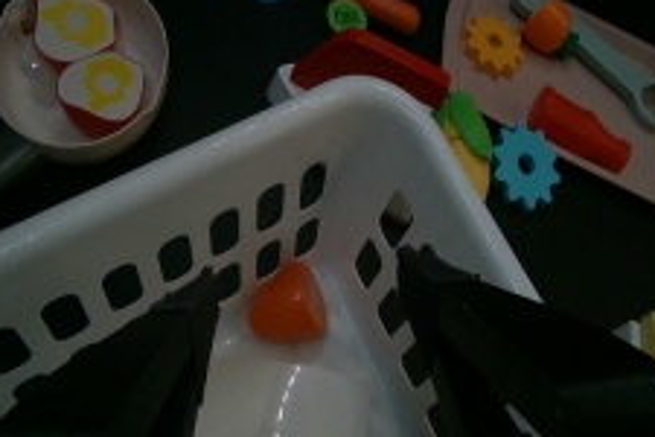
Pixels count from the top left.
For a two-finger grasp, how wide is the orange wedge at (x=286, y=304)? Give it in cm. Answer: 4.3 centimeters.
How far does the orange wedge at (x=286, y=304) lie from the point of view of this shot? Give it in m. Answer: 0.263 meters.
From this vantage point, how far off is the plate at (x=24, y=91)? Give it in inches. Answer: 12.1 inches.
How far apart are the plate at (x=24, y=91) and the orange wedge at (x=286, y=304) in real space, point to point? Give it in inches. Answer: 8.3 inches.
